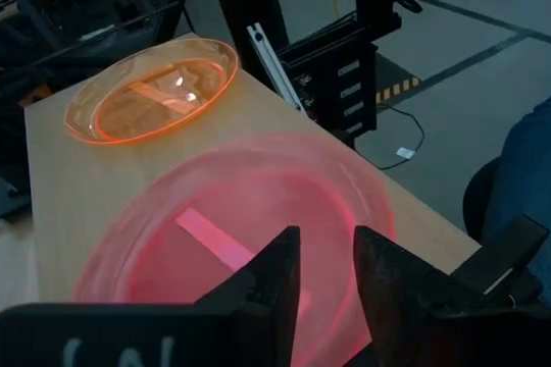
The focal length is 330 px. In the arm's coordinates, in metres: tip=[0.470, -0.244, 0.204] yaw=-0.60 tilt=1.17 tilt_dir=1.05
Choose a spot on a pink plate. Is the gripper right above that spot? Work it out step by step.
Pink plate: pixel (241, 237)
Going straight down, the gripper lands at: (350, 318)
Error right in the image ≈ -0.055 m
Error up in the image ≈ 0.048 m
Image right, in the arm's axes = (cos(yaw), sin(yaw)) = (cos(-0.60), sin(-0.60)) = (0.825, -0.565)
Image up, in the arm's axes = (-sin(yaw), cos(yaw)) = (0.565, 0.825)
Move = error right * image right + error up * image up = -0.055 * (0.825, -0.565) + 0.048 * (0.565, 0.825) = (-0.018, 0.071) m
Target = tip + move = (0.470, -0.244) + (-0.018, 0.071) = (0.452, -0.173) m
Distance to move = sqrt((-0.018)^2 + 0.071^2) = 0.073 m
Lined up (within 0.02 m)? 0.073 >= 0.02, so no
